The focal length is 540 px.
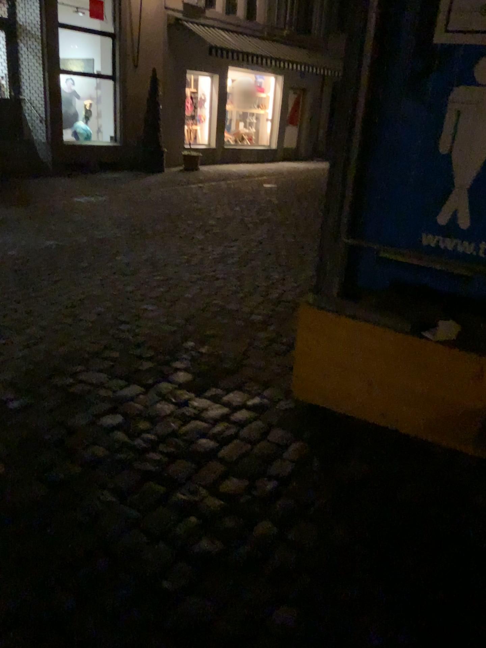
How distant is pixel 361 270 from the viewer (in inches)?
97.0

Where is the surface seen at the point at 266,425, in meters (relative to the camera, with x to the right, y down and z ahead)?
(0.11, 0.51, 2.52)

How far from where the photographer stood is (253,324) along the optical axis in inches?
146

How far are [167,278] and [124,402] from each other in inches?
84.6

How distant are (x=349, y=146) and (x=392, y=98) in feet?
0.86

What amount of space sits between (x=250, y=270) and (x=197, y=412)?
2.51 m

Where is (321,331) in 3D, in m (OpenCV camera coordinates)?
(0.37, 0.07, 2.48)

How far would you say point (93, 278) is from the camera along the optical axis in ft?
15.4

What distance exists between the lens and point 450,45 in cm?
201

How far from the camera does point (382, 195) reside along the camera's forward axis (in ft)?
7.66

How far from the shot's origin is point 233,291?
4402 mm

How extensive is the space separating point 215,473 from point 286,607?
683mm

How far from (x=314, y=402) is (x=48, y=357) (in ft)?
5.43

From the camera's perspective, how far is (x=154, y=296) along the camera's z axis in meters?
4.28

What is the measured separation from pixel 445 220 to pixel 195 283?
2.71 metres

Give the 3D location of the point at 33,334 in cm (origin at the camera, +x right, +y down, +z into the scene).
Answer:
(-140, 12, 359)

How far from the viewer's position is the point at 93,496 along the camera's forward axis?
80.9 inches

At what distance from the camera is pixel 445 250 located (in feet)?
7.31
